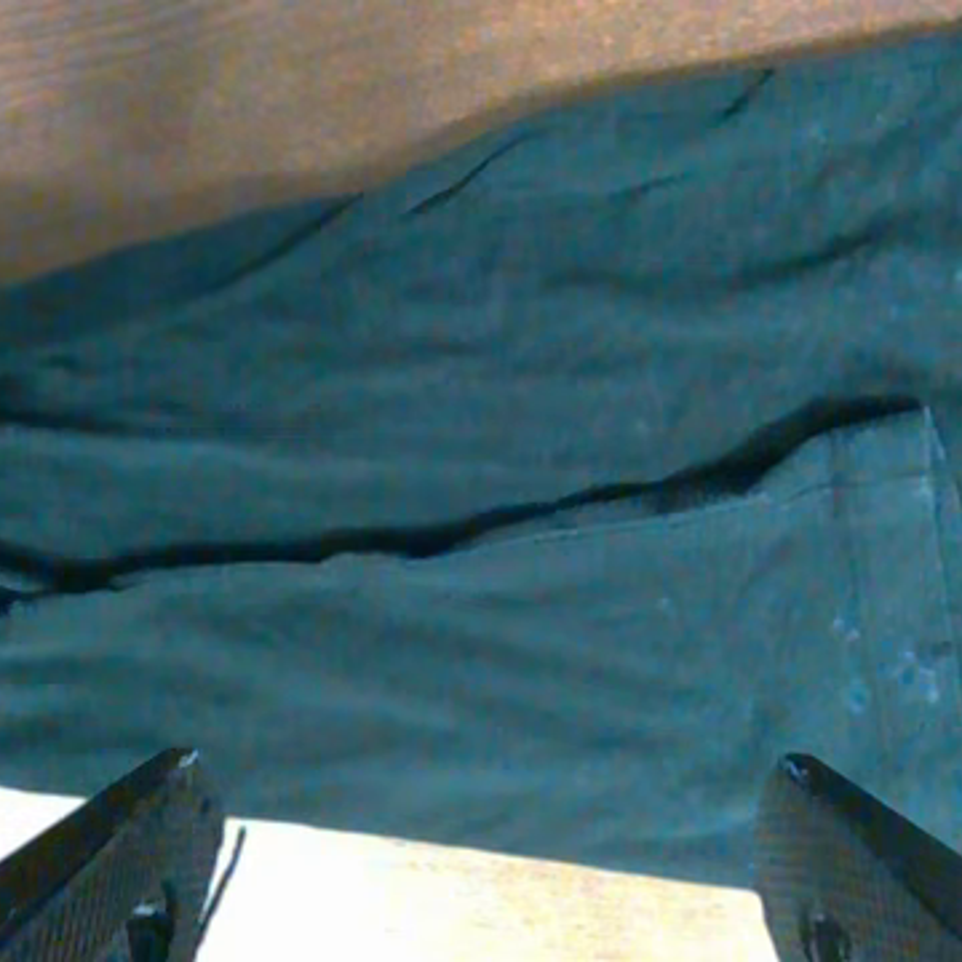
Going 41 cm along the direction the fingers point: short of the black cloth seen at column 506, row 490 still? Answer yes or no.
no
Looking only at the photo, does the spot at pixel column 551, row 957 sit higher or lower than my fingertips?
The spot at pixel column 551, row 957 is lower in the photo.
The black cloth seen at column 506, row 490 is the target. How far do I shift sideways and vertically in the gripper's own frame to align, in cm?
Shift 0.6 cm to the right and 5.2 cm down.
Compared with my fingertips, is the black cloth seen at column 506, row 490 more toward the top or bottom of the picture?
The black cloth seen at column 506, row 490 is closer to the top edge than the fingertips.
